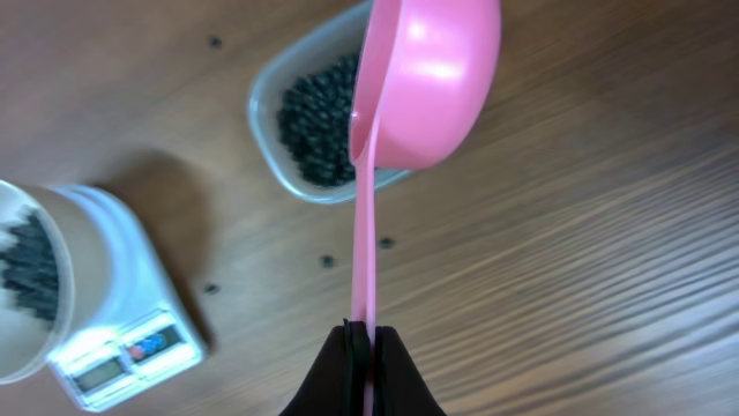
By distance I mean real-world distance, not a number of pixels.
point (507, 203) / point (51, 347) distance: 384 mm.
farther from camera (point (51, 347) vs point (147, 91)): Point (147, 91).
range to point (202, 26): 361 mm.
